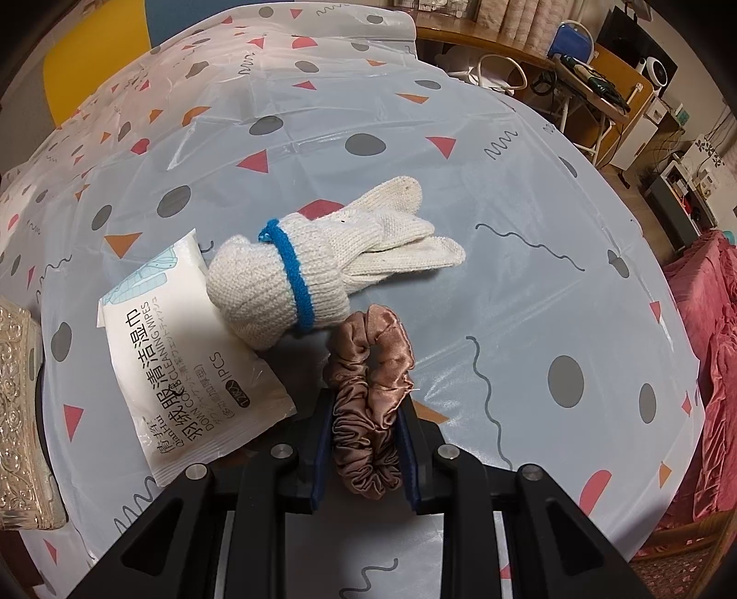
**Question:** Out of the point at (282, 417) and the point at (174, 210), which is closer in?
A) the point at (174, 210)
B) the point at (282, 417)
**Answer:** B

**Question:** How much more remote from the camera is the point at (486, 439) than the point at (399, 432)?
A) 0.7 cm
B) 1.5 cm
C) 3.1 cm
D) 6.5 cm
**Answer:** C

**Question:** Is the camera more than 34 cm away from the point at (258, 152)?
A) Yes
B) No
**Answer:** B

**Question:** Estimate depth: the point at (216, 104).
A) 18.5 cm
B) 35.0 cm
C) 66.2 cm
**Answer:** A

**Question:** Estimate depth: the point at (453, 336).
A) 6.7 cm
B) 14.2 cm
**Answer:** B

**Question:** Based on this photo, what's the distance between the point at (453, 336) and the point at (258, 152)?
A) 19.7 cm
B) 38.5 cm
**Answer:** A

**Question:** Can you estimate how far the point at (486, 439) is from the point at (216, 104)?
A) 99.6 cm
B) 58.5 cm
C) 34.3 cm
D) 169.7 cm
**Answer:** C

